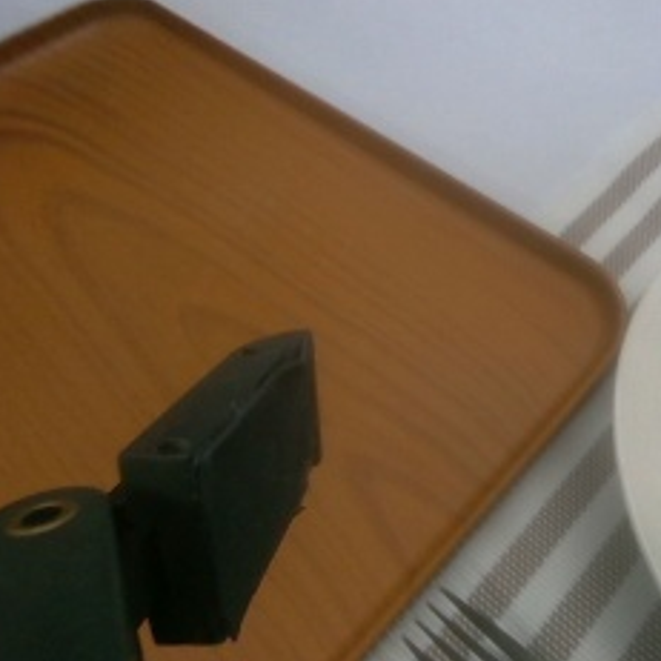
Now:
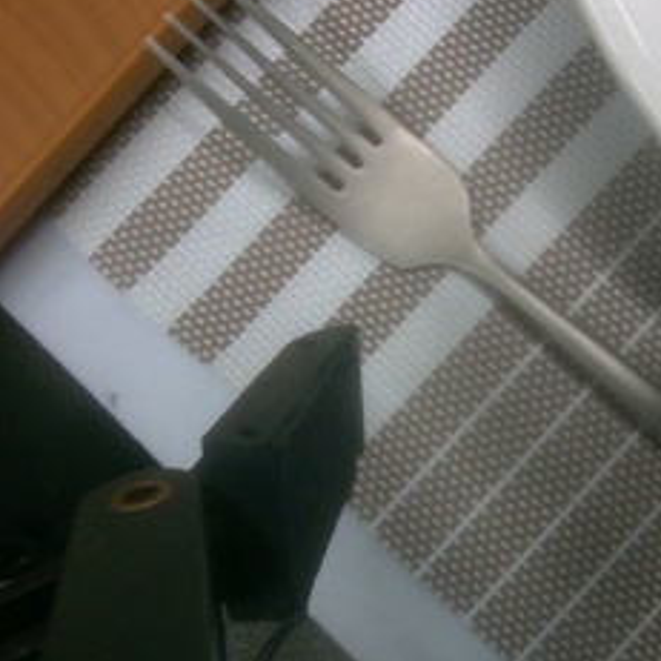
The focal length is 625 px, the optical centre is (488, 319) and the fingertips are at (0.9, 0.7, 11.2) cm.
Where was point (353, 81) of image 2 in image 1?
[507, 634]
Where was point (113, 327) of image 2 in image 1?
out of view
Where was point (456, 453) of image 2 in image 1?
out of view
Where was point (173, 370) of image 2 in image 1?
out of view
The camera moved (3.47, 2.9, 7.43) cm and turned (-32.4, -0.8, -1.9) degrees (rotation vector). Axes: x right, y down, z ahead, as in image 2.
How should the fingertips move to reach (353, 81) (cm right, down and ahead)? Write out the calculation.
Same point in image 1: (507, 634)
Lens distortion: small
Without the rotation = (507, 634) rotated by (32.4, 0.8, 1.9) degrees = (510, 258)
Shift in y = 258 − 81 = 177 px
Pixels from centre = 258 − 319 = -61 px
Depth = (focal length × move down − pixels from centre × move ahead) ÷ shift = (625 × 2.9 − (-61) × 7.43) ÷ 177 = (1812.5 − (-453.23)) ÷ 177 = 2265.73 ÷ 177 = 12.8 cm
Right of the camera = (x − centre x) × depth ÷ focal length = (353 − 488) × 12.8 ÷ 625 = -2.8 cm
Down from the camera = (y − centre y) × depth ÷ focal length = (81 − 319) × 12.8 ÷ 625 = -4.9 cm
From the fingertips = (right, down, depth) − fingertips = (-2.8, -4.9, 12.8) − (0.9, 0.7, 11.2) = (-3.7, -5.6, 1.6) cm
Between the fingers? no
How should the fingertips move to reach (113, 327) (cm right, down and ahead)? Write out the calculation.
Same point in image 1: out of view, so can't triangulate
Depth by eye ≈ 12.9 cm
Right of the camera = (x − centre x) × depth ÷ focal length = (113 − 488) × 12.9 ÷ 625 = -7.7 cm
Down from the camera = (y − centre y) × depth ÷ focal length = (327 − 319) × 12.9 ÷ 625 = 0.2 cm
From the fingertips = (right, down, depth) − fingertips = (-7.7, 0.2, 12.9) − (0.9, 0.7, 11.2) = (-8.6, -0.5, 1.7) cm
Between the fingers? no
